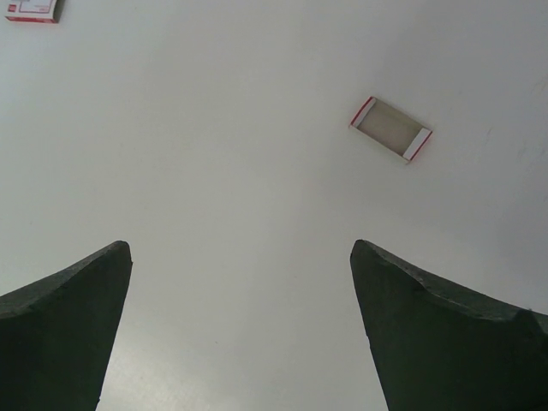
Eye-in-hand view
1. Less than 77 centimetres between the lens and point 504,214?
Yes.
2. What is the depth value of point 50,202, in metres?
Roughly 0.376 metres.
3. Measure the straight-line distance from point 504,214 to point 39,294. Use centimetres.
37.2 centimetres
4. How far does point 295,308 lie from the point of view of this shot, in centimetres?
That's 34.0 centimetres.
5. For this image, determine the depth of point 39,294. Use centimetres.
It's about 8.5 centimetres away.
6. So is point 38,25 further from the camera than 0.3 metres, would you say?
Yes.
